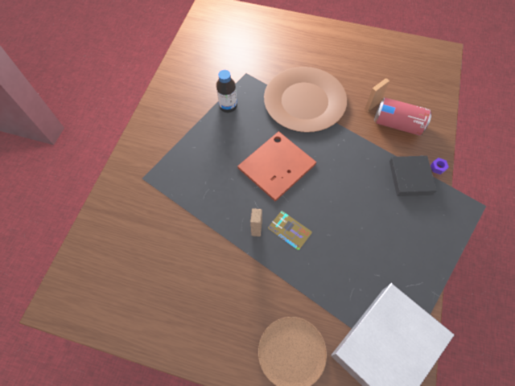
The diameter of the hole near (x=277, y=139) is 2 cm.
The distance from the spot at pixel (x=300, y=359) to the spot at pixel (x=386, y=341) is 17 cm.
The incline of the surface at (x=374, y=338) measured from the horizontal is 0 degrees.
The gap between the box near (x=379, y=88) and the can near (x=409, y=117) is 1 cm.
